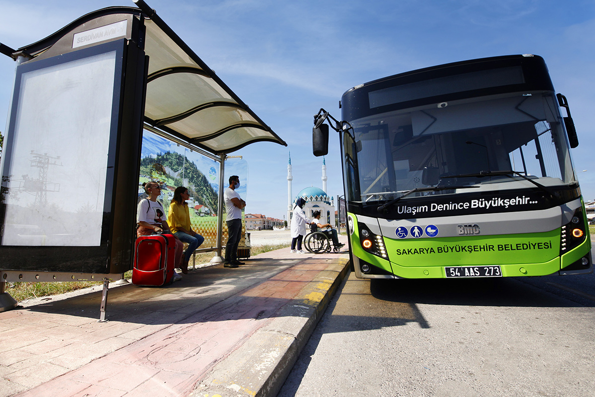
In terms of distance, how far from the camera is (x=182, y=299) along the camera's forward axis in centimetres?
417

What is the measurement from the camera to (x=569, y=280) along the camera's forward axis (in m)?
5.82

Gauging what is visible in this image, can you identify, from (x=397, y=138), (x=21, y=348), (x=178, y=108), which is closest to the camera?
(x=21, y=348)

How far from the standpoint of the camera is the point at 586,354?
2.59 m

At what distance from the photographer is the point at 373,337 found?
314 cm

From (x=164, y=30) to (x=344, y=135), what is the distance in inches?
101

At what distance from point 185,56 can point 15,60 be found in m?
1.79

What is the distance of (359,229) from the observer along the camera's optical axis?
14.6 ft

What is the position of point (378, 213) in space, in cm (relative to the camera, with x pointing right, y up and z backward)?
(99, -17, -430)

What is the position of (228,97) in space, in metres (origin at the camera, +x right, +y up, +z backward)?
(-1.14, 1.69, -5.92)

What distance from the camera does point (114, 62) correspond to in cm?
330

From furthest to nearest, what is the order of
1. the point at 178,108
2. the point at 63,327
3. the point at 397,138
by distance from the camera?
1. the point at 178,108
2. the point at 397,138
3. the point at 63,327

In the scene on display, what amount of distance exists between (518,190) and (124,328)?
4.13 metres

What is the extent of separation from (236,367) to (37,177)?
9.35ft

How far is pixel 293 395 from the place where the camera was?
7.02 ft

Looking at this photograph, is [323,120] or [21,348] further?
[323,120]

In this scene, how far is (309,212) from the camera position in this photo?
27.0 m

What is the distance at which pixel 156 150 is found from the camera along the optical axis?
6.89 m

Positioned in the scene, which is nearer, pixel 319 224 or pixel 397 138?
pixel 397 138

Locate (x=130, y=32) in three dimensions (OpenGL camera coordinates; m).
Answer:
(-1.55, 1.55, -3.31)

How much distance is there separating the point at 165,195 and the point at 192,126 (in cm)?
147

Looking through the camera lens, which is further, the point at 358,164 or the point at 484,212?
the point at 358,164

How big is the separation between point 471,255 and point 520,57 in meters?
2.60
